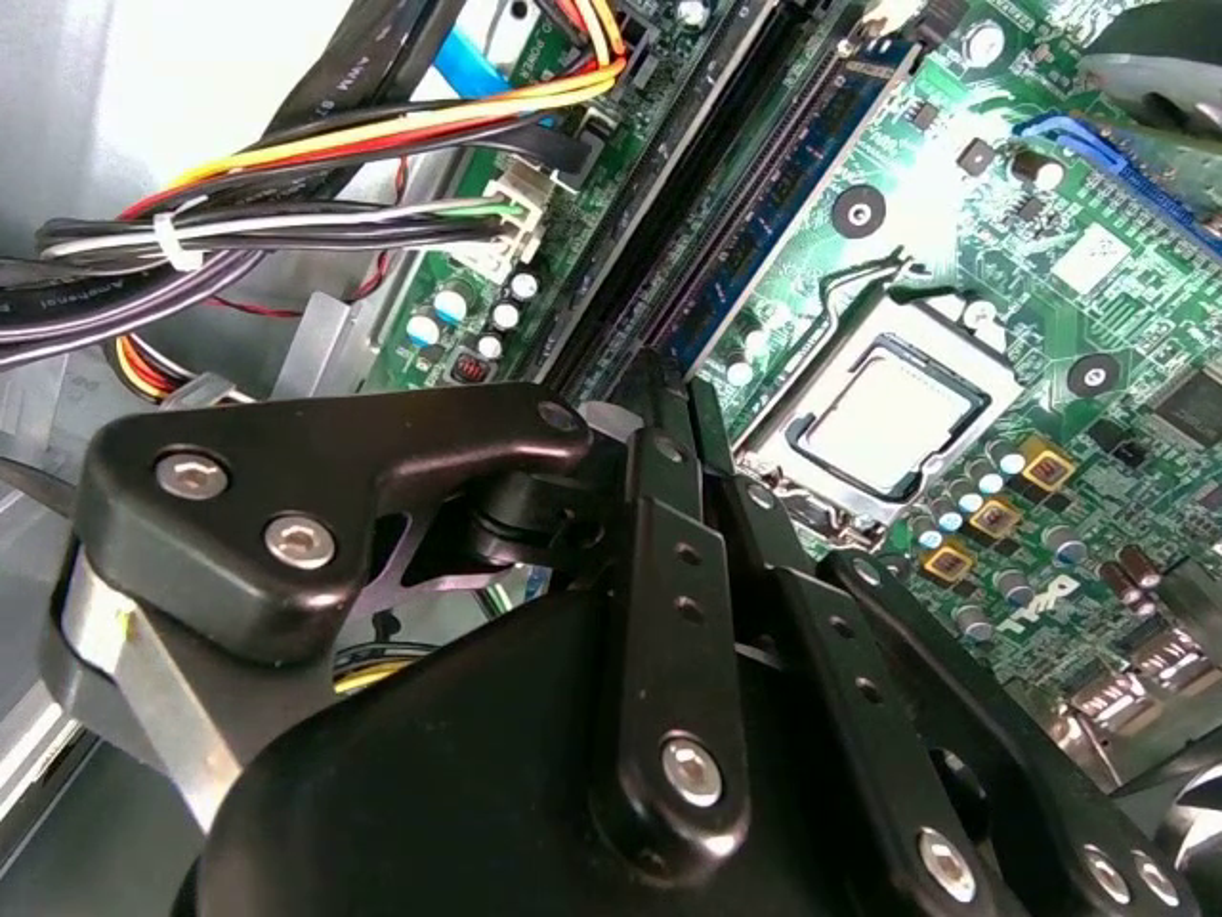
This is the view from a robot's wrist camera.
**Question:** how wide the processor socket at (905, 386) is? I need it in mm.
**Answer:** 59

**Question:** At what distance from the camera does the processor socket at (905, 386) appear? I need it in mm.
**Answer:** 185

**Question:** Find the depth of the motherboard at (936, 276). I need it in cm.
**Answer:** 17.5

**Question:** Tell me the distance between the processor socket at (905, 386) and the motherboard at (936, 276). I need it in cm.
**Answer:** 2.7

